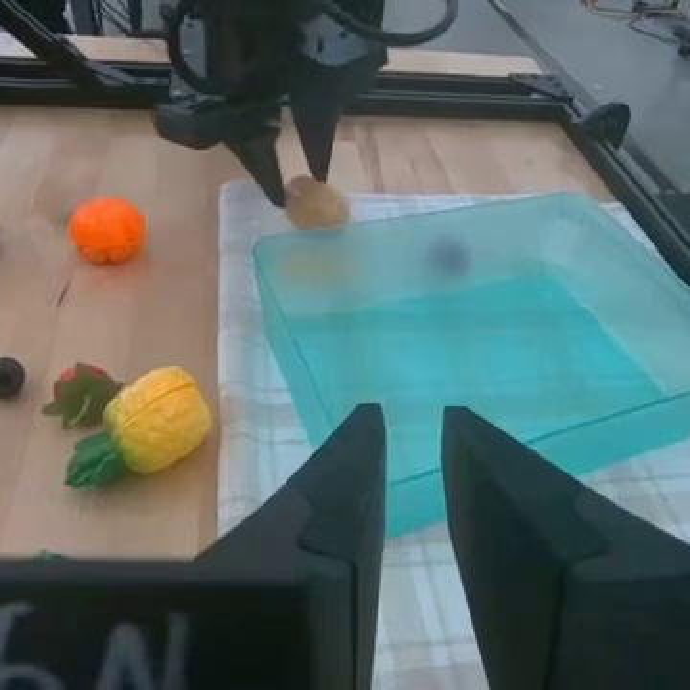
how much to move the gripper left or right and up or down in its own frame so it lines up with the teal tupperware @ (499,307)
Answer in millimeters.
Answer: Right 99 millimeters; down 85 millimeters.
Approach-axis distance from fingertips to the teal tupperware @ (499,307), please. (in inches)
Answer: Approximately 13.6 inches.
